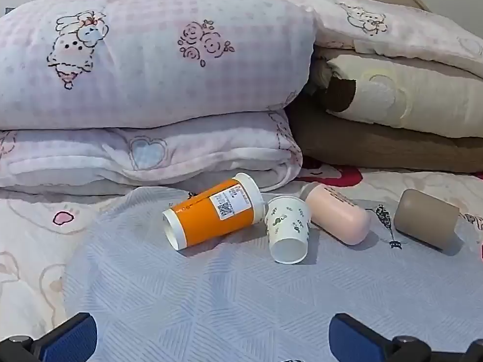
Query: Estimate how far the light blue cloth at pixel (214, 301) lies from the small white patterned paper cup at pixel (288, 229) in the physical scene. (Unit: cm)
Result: 14.0cm
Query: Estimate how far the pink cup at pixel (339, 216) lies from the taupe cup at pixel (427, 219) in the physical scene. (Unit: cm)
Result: 15.4cm
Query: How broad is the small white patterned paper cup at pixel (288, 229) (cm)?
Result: 5.9cm
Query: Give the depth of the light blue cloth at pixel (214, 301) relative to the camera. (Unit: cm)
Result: 44.8cm
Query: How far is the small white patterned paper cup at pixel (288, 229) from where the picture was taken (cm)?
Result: 48.6cm
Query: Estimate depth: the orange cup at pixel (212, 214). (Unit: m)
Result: 0.504m
